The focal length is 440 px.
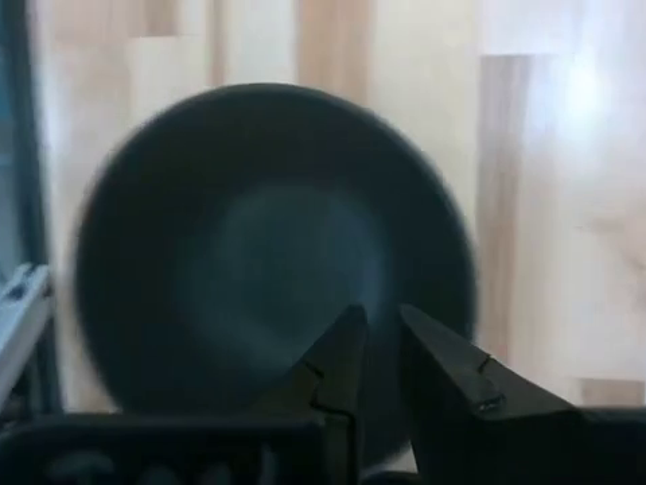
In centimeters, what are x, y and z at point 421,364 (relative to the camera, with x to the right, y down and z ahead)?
(1.9, 2.3, 8.3)

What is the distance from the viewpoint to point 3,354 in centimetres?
23.1

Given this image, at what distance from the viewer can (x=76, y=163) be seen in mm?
242

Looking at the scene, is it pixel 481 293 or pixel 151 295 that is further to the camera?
pixel 481 293

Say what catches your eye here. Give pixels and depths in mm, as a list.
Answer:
- black bowl [242,256]: 197 mm

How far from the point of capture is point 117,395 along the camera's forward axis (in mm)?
167

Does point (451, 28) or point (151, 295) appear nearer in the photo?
point (151, 295)

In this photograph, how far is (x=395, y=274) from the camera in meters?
0.19

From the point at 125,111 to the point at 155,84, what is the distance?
2.2 centimetres

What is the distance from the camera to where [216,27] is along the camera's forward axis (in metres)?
0.22

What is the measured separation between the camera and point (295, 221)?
0.20 meters

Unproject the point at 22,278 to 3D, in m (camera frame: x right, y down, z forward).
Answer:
(-0.170, 0.020, 0.251)

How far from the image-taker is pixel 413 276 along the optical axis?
0.18 m

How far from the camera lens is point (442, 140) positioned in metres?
0.21

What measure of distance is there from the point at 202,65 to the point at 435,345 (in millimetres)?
199

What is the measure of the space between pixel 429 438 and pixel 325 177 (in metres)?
0.13

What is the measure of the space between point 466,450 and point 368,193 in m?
0.13

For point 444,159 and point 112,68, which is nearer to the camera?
point 444,159
